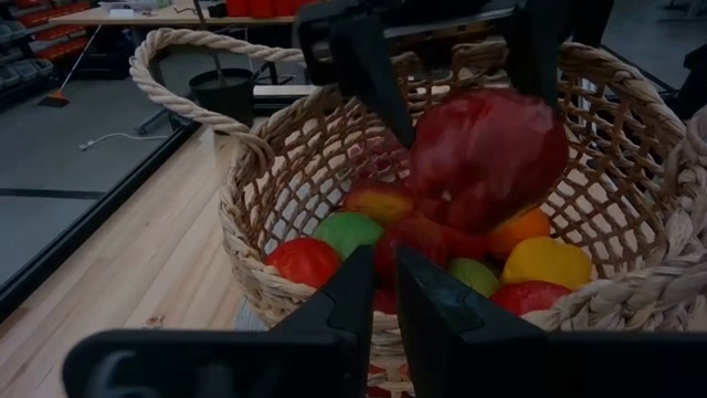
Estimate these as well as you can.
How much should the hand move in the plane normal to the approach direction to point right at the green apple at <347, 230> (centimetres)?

Left 1.9 centimetres, then down 8.0 centimetres.

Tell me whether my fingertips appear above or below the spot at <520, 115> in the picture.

Below.

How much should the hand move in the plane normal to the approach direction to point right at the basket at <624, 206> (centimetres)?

Right 19.1 centimetres, then down 3.8 centimetres.

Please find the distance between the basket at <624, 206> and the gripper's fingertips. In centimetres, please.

24.9 centimetres.

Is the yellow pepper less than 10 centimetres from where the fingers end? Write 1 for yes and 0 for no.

0

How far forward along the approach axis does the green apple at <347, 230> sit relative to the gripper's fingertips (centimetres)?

20.4 centimetres.

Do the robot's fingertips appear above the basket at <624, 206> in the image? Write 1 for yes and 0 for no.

0.

